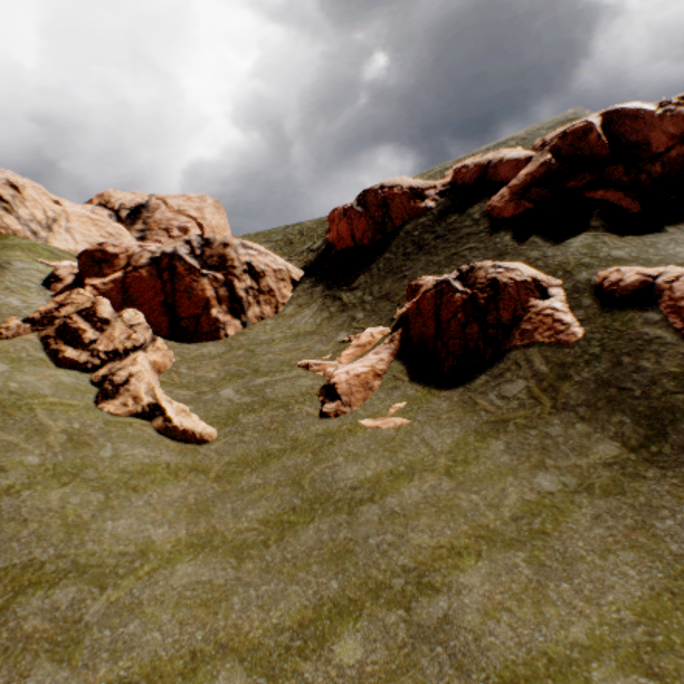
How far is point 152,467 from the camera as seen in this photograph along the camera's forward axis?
1540 cm

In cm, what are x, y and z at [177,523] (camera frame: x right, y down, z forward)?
(-442, 485, 1348)

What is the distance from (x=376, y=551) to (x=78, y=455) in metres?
9.54

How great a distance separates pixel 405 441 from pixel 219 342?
13327 millimetres

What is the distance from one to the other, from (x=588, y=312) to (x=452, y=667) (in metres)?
12.6

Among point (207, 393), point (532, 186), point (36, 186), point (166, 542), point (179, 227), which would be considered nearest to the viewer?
point (166, 542)

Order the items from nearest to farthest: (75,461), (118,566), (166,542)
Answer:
(118,566) → (166,542) → (75,461)

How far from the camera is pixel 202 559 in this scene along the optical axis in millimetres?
12384

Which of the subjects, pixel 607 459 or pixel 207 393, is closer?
pixel 607 459

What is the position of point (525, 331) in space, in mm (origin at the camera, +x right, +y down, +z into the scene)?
(6618, -417, 17960)

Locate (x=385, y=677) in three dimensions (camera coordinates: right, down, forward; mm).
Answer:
(802, 6181, 9377)

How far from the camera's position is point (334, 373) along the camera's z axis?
1995 centimetres

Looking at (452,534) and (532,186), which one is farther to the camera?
(532,186)

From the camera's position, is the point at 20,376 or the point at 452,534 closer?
the point at 452,534

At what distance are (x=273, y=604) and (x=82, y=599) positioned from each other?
168 inches

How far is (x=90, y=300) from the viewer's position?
22.2 m

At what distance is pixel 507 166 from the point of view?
87.4 ft

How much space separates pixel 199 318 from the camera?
26.4m

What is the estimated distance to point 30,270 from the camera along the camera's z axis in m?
31.8

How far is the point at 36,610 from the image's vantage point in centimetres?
1100

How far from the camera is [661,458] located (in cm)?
1265

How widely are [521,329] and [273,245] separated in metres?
27.5

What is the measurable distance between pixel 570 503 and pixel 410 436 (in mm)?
5139
